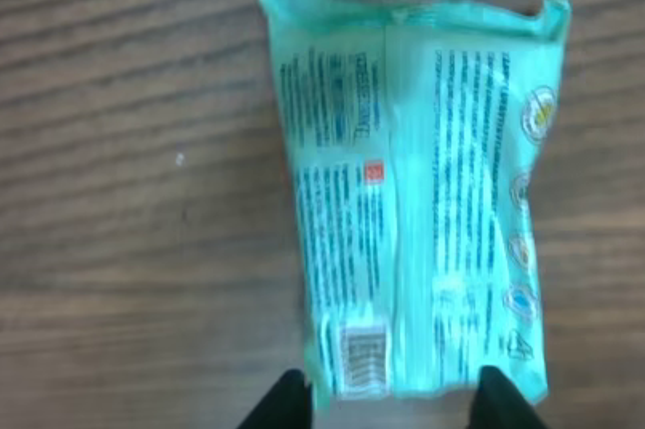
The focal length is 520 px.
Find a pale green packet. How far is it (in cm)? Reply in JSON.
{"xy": [418, 84], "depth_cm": 12.3}
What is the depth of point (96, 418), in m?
0.177
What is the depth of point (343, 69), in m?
0.123
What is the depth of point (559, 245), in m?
0.170
